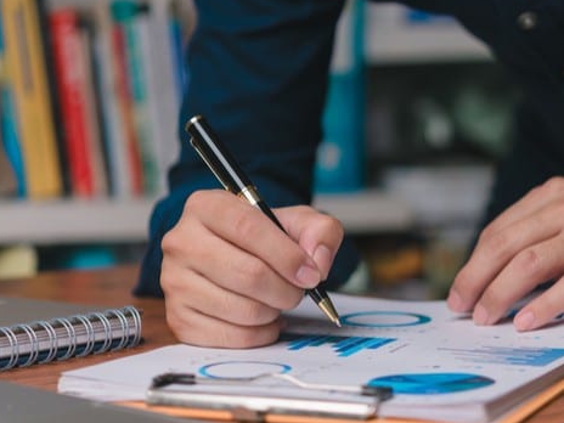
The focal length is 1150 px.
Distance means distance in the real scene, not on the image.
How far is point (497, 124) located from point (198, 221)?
4.96 ft

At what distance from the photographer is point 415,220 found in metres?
2.02

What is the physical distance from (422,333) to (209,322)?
0.47 feet

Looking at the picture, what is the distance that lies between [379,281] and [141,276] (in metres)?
1.09

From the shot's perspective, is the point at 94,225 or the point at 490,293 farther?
the point at 94,225

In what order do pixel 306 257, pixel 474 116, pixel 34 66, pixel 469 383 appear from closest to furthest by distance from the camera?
pixel 469 383 → pixel 306 257 → pixel 34 66 → pixel 474 116

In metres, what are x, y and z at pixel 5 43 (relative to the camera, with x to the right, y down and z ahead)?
(-0.44, -0.27, 1.85)

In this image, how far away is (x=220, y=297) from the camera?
2.47 feet

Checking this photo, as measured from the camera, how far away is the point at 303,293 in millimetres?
766

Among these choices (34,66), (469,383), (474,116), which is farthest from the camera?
(474,116)

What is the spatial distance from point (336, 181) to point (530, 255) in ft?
4.04

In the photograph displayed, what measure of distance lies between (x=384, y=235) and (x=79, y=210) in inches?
22.4

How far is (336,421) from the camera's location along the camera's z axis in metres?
0.57

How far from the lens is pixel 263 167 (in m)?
1.08

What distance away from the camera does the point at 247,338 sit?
2.45 ft

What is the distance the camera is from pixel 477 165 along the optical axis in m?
2.15

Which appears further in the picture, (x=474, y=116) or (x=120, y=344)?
(x=474, y=116)

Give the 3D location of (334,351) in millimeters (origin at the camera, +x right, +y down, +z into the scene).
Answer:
(33, 87, 712)

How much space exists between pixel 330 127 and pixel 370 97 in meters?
0.30

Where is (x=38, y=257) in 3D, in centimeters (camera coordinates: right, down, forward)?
(-40, 8, 193)

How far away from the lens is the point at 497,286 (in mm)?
794

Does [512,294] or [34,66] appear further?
[34,66]

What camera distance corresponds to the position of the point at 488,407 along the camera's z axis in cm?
56
